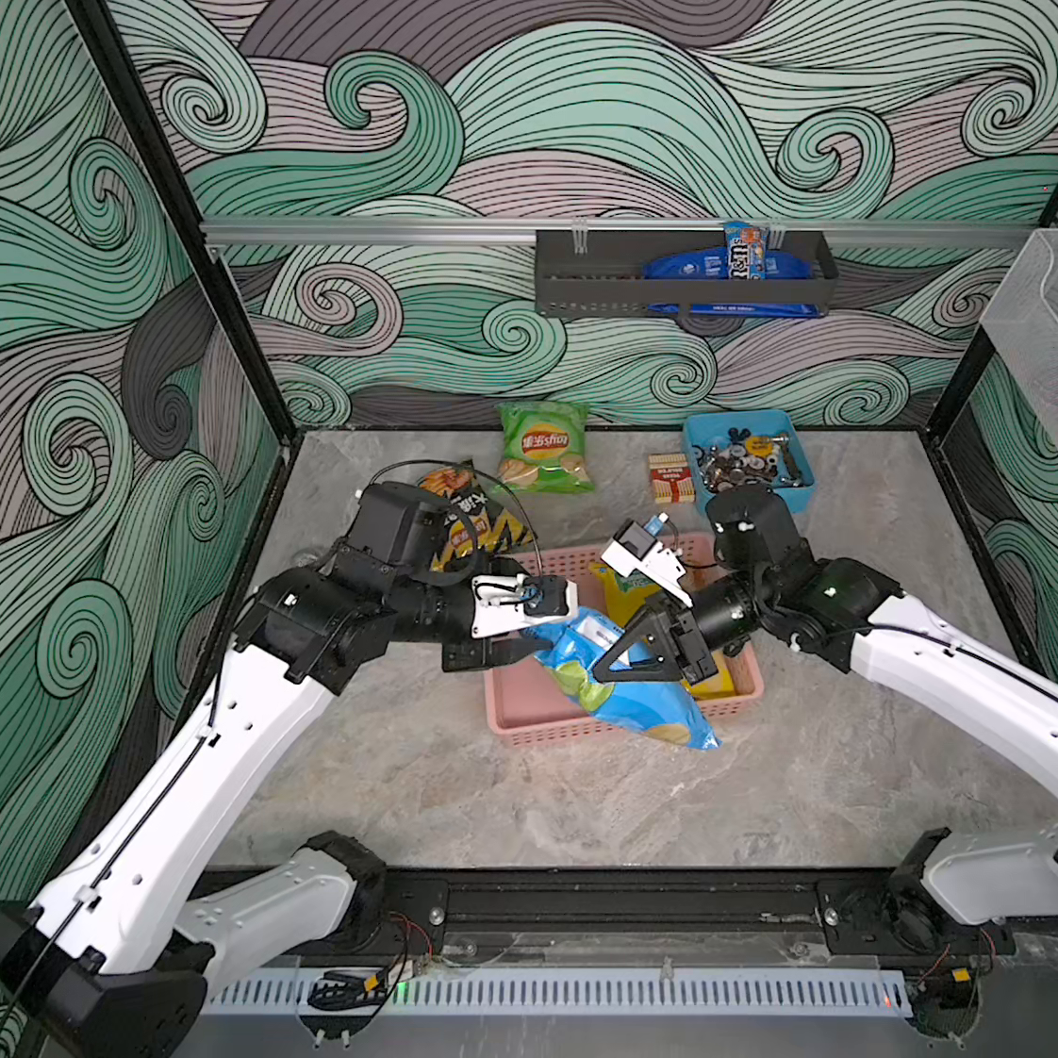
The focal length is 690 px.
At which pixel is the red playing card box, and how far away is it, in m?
(672, 483), 1.135 m
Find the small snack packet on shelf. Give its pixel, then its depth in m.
(746, 241), 0.924 m
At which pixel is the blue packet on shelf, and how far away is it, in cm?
(698, 263), 94.9 cm
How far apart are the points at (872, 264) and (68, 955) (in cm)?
113.6
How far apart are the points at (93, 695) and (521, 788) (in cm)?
50.8
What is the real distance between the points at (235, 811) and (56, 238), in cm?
65.7
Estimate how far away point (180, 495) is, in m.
0.959
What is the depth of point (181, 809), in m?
0.401
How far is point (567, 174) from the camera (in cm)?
91.9
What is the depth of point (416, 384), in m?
1.245
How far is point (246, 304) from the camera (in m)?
1.076
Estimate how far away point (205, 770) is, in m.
0.412
